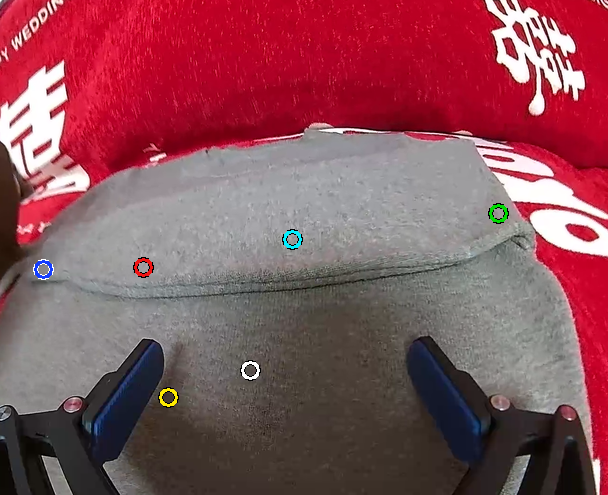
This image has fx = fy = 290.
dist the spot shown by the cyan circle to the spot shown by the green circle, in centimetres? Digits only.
12.7
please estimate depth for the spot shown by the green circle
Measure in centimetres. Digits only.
14.7
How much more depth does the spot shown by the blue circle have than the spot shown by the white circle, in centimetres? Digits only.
6.7
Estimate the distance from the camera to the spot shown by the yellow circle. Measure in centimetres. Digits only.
10.4
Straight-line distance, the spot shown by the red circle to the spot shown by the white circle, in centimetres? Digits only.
10.1
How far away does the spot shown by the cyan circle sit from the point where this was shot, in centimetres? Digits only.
16.8
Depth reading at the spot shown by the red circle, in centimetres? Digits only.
16.1
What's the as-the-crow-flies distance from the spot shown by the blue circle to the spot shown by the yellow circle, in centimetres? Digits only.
19.1
